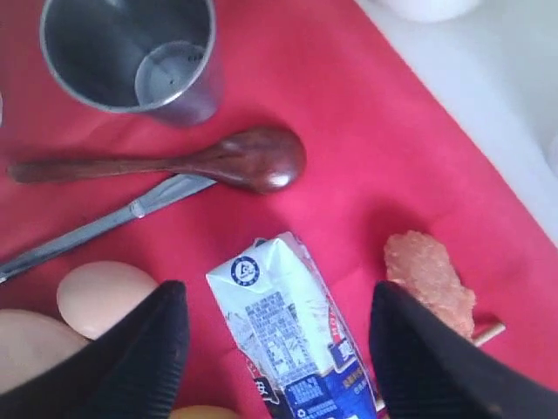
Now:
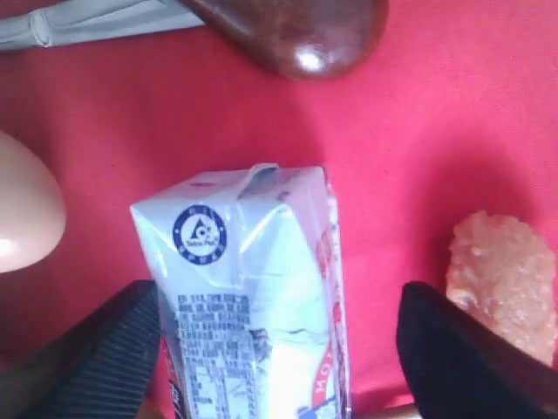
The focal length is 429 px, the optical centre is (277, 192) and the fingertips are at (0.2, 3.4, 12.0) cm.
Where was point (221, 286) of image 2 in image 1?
[264, 291]
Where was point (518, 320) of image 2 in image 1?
[430, 285]
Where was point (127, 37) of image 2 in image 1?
[180, 200]
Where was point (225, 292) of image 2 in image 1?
[267, 295]
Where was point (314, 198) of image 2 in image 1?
[291, 240]
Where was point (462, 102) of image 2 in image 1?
[362, 180]
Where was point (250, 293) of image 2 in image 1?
[279, 288]
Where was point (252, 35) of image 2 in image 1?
[240, 179]
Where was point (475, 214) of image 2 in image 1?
[391, 235]
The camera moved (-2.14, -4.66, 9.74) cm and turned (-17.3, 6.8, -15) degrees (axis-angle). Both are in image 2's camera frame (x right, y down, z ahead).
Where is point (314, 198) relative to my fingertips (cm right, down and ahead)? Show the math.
Match in image 1: (291, 240)
Lens distortion: small
Corrected for the turn = (291, 240) rotated by (17.3, -6.8, 15) degrees = (244, 106)
Parallax in y = 106 − 198 = -92 px
Pixels from centre = 106 − 192 = -86 px
Depth = (focal length × move down − pixels from centre × move ahead) ÷ parallax = (429 × (-4.66) − (-86) × 9.74) ÷ (-92) = (-1999.14 − (-837.64)) ÷ (-92) = -1161.5 ÷ (-92) = 12.6 cm
Right of the camera = (x − centre x) × depth ÷ focal length = (314 − 277) × 12.6 ÷ 429 = 1.1 cm
Down from the camera = (y − centre y) × depth ÷ focal length = (198 − 192) × 12.6 ÷ 429 = 0.2 cm
From the fingertips = (right, down, depth) − fingertips = (1.1, 0.2, 12.6) − (0.2, 3.4, 12.0) = (0.9, -3.2, 0.6) cm
Would the fingertips close on that exact spot? no
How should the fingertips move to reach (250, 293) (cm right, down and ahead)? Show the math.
Match in image 1: (279, 288)
Lens distortion: small
Corrected for the turn = (279, 288) rotated by (17.3, -6.8, 15) degrees = (221, 149)
Parallax in y = 149 − 293 = -144 px
Pixels from centre = 149 − 192 = -43 px
Depth = (focal length × move down − pixels from centre × move ahead) ÷ parallax = (429 × (-4.66) − (-43) × 9.74) ÷ (-144) = (-1999.14 − (-418.82)) ÷ (-144) = -1580.32 ÷ (-144) = 11.0 cm
Right of the camera = (x − centre x) × depth ÷ focal length = (250 − 277) × 11.0 ÷ 429 = -0.7 cm
Down from the camera = (y − centre y) × depth ÷ focal length = (293 − 192) × 11.0 ÷ 429 = 2.6 cm
From the fingertips = (right, down, depth) − fingertips = (-0.7, 2.6, 11.0) − (0.2, 3.4, 12.0) = (-0.9, -0.8, -1.0) cm
Would the fingertips close on that exact spot? maybe
